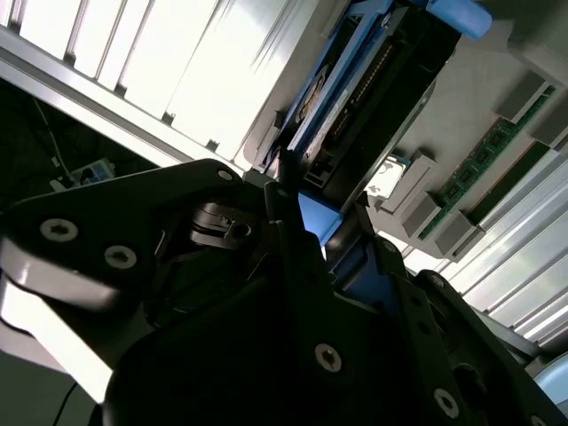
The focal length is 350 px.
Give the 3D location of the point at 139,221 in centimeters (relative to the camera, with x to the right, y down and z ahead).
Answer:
(-3.2, 0.2, 7.8)

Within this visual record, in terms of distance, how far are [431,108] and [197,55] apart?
0.175 m

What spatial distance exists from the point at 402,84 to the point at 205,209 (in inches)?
3.29

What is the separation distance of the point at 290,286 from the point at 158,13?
9.36 inches

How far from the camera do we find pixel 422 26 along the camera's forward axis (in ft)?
0.398

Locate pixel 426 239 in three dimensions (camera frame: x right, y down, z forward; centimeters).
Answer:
(12.5, 2.4, 30.4)

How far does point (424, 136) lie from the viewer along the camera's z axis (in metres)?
0.267

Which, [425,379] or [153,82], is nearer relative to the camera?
[425,379]

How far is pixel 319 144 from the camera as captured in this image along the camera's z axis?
0.456ft

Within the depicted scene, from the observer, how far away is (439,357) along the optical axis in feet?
0.253

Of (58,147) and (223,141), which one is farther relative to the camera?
(58,147)

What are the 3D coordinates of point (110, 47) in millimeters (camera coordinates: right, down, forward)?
(-124, -118, 250)

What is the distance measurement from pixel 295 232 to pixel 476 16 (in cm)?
9.5

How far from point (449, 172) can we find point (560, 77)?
6.42 inches

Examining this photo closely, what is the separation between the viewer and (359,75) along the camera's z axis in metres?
0.131

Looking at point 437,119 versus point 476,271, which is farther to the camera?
point 476,271

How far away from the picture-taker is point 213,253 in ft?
0.348

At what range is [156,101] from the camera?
10.52 inches

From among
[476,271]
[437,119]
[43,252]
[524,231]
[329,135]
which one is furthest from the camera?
[476,271]

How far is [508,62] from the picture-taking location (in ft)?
0.791

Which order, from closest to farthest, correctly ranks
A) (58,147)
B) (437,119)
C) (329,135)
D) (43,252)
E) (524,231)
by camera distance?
(43,252) < (329,135) < (437,119) < (524,231) < (58,147)

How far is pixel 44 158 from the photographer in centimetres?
115.2

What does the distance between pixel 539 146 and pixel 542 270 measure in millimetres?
135
